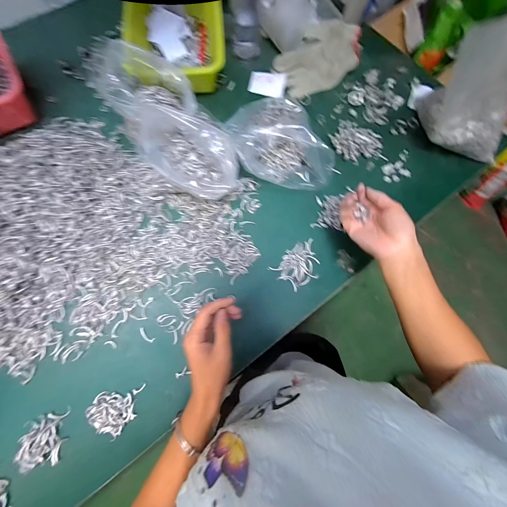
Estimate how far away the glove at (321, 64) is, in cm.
49.9
